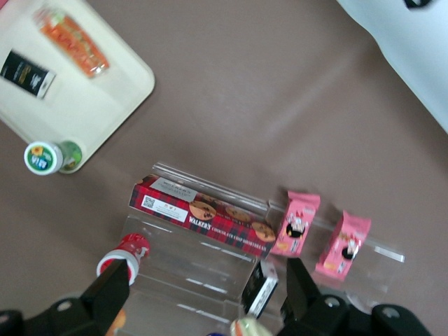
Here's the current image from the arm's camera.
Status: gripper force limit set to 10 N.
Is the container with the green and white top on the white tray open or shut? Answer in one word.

Shut

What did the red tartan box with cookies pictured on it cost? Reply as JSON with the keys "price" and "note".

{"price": null, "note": "I can't tell what the box cost from the photo."}

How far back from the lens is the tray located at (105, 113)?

51.0 cm.

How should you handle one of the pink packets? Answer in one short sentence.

Grip it gently so that the wrapper and its contents aren't crushed.

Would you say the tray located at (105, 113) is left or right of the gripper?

Left.

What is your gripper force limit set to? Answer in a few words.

It's set to 10 N.

